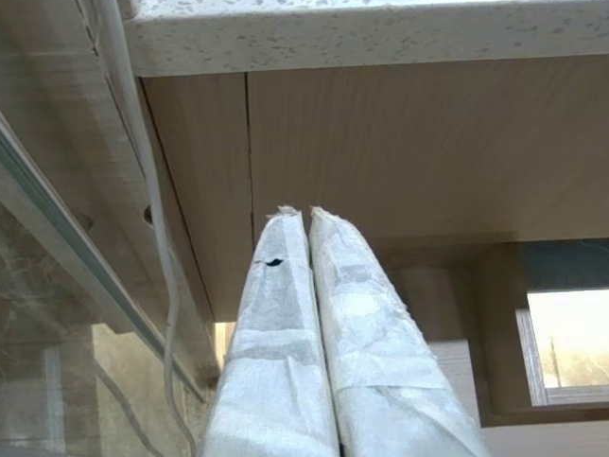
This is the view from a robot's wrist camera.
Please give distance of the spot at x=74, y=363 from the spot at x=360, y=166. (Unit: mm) 705
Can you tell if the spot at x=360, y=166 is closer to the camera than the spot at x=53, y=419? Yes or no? Yes
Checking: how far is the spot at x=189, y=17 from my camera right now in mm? 267
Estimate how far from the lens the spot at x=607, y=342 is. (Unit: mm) 869
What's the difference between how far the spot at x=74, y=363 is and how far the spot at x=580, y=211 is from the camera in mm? 385
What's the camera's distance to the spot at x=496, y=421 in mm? 772
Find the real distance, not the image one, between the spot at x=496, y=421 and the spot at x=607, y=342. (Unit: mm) 215
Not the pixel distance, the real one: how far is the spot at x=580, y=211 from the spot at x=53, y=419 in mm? 792
